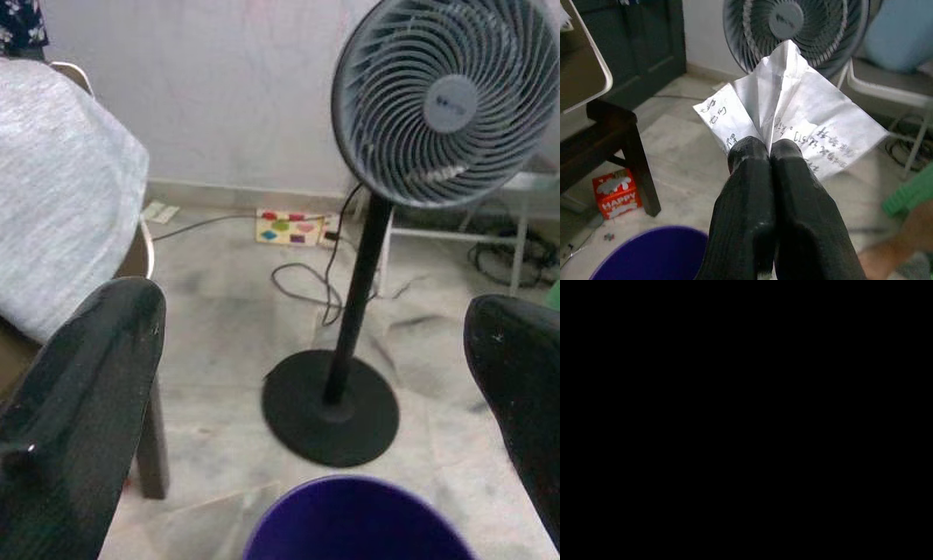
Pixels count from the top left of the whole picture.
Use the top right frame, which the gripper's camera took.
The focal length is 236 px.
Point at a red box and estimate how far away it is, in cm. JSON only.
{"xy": [615, 191], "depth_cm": 79.1}
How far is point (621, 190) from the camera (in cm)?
79.5
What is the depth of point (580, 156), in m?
0.482
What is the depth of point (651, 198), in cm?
80.9
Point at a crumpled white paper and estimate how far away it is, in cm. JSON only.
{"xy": [787, 107], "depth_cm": 11.8}
